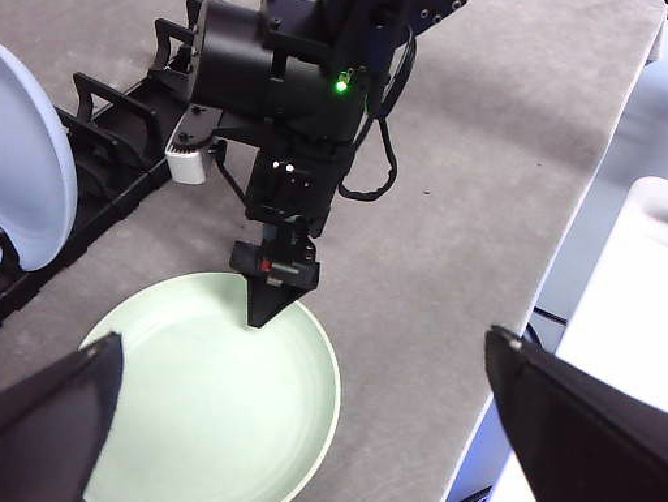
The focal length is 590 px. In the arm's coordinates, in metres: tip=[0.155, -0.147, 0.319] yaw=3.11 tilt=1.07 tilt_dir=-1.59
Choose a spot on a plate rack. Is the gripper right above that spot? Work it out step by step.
Plate rack: at (107, 144)
Where the gripper would land: below the image
Offset right in the image ≈ -0.179 m
Offset up in the image ≈ 0.336 m
Image right, in the arm's axes = (cos(yaw), sin(yaw)) = (cos(3.11), sin(3.11)) = (-1.000, 0.032)
Image up, in the arm's axes = (-sin(yaw), cos(yaw)) = (-0.032, -1.000)
Move = offset right × image right + offset up × image up = -0.179 × (-1.000, 0.032) + 0.336 × (-0.032, -1.000) = (0.168, -0.342) m
Target = tip + move = (0.155, -0.147) + (0.168, -0.342) = (0.323, -0.489) m
Distance to move = √(0.168² + (-0.342)²) = 0.381 m
Lined up (within 0.02 m)? 0.381 ≥ 0.02, so no
